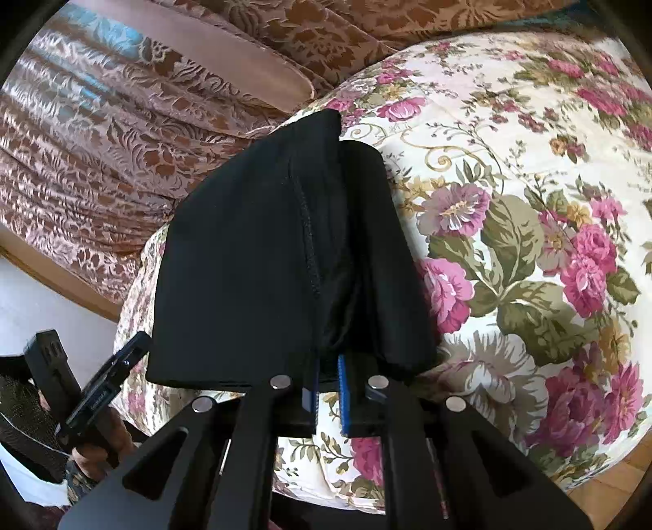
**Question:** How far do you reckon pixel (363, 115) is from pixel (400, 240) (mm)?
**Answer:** around 238 millimeters

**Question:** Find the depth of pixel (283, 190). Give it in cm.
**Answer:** around 15.9 centimeters

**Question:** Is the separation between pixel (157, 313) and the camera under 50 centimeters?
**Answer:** yes

